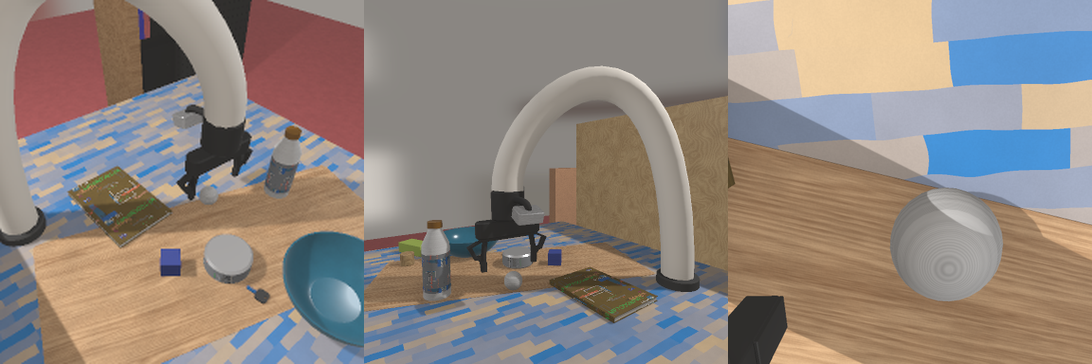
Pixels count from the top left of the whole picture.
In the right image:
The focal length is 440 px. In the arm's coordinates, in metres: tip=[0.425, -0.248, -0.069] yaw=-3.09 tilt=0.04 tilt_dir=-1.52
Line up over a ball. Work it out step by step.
Ball: at (946, 244)
Where the gripper would land: (962, 287)
Gap right in the picture ≈ -0.004 m
Gap up in the picture ≈ 0.014 m
Picture right, in the arm's axes = (cos(yaw), sin(yaw)) = (cos(-3.09), sin(-3.09)) = (-0.999, -0.052)
Picture up, in the arm's axes = (-sin(yaw), cos(yaw)) = (0.052, -0.999)
Move = gap right × picture right + gap up × picture up = -0.004 × (-0.999, -0.052) + 0.014 × (0.052, -0.999) = (0.005, -0.014) m
Goal = tip + move = (0.425, -0.248) + (0.005, -0.014) = (0.430, -0.262) m
Distance to move = √(0.005² + (-0.014)²) = 0.015 m
Lined up before the move (within 0.02 m)? 0.015 < 0.02, so yes
